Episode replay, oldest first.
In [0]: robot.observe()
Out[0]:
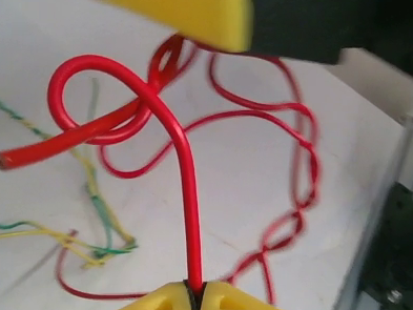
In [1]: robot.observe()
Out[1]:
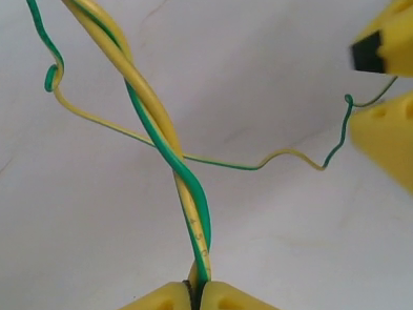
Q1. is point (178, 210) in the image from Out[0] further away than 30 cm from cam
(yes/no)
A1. yes

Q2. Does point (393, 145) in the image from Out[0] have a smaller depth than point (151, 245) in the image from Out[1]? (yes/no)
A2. no

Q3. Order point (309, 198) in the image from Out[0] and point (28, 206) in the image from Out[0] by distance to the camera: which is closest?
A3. point (28, 206) in the image from Out[0]

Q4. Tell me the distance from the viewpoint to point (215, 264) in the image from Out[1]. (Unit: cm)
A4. roughly 28.6 cm

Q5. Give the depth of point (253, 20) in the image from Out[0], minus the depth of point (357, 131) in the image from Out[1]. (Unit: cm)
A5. -6.7 cm

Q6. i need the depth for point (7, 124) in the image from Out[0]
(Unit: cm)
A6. roughly 38.4 cm

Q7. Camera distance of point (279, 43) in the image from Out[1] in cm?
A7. roughly 38.0 cm

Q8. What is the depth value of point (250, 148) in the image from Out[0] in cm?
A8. roughly 50.5 cm

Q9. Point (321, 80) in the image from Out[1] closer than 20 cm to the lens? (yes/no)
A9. no

